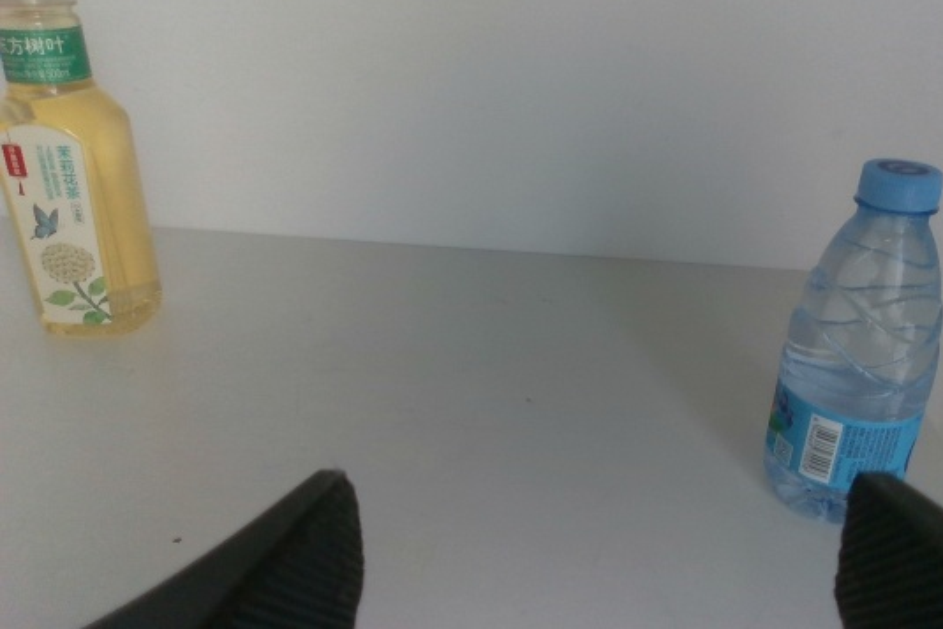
Input: How long would the bottle @ (859, 356) be if I held it up to a ruler, in m? Return JSON.
Output: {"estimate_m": 0.164}
